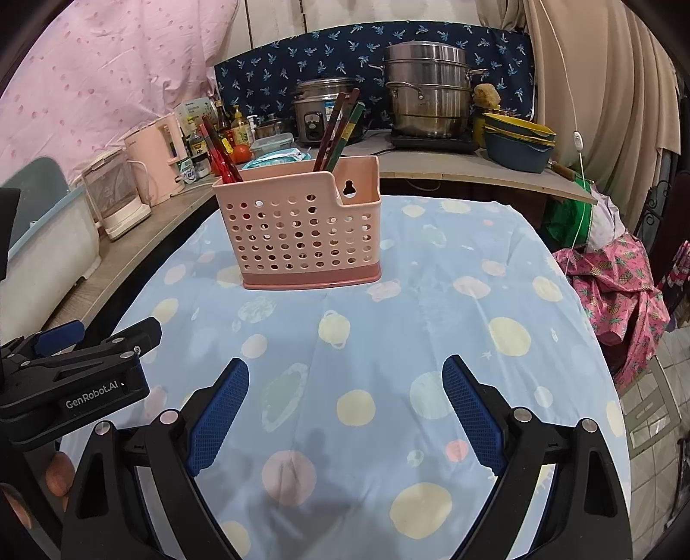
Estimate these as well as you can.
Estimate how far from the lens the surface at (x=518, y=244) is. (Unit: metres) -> It's roughly 0.377 metres from the lens.
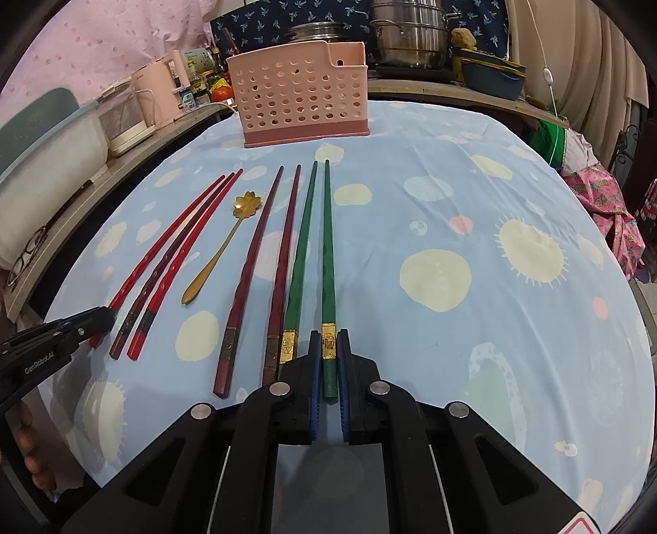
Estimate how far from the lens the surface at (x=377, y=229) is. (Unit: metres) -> It's roughly 0.181 metres from the lens.
